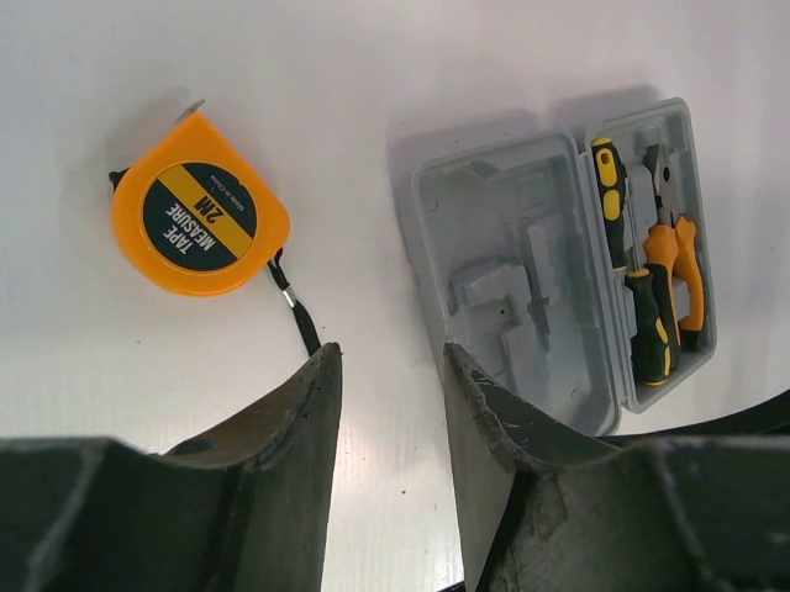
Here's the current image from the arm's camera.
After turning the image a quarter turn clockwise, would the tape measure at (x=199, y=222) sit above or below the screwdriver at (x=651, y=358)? above
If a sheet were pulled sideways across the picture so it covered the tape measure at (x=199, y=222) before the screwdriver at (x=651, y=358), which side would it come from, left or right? left
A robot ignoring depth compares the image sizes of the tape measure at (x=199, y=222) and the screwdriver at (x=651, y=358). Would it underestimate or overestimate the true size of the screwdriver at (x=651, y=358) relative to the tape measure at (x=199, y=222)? underestimate
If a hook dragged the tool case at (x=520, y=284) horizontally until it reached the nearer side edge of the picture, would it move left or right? right
